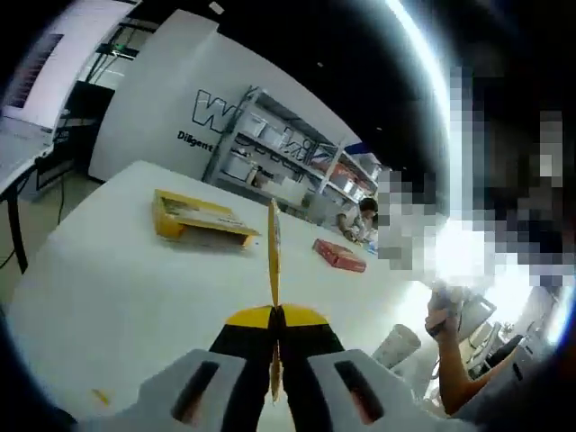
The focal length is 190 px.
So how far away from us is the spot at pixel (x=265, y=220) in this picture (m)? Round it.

The spot at pixel (x=265, y=220) sits 0.87 m from the camera.

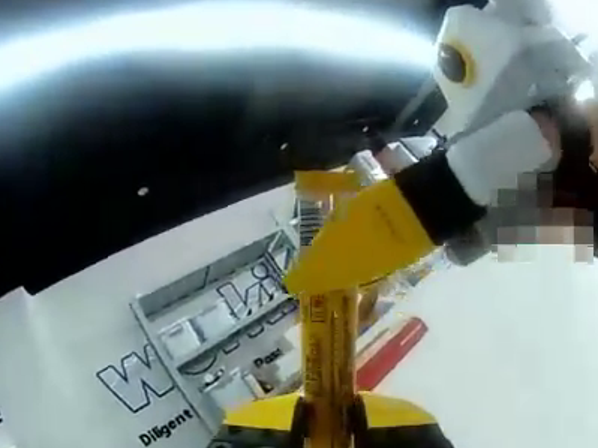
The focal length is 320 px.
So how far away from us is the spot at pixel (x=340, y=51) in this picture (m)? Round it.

The spot at pixel (x=340, y=51) sits 2.67 m from the camera.

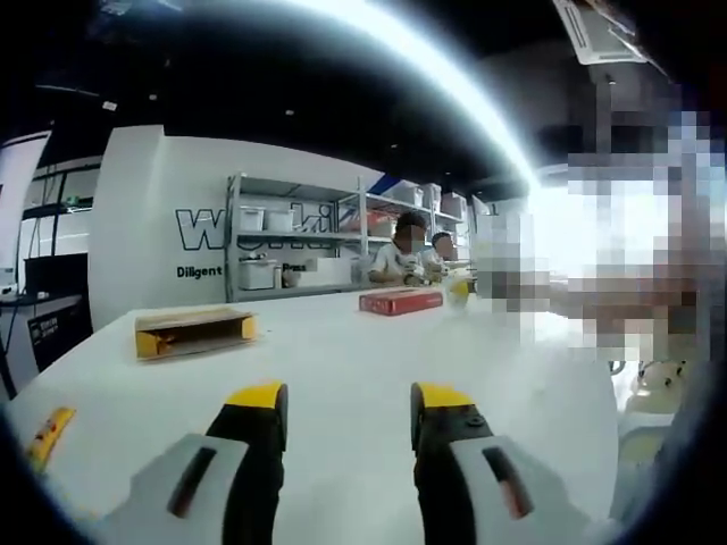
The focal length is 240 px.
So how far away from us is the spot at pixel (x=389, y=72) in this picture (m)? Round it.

The spot at pixel (x=389, y=72) sits 1.65 m from the camera.

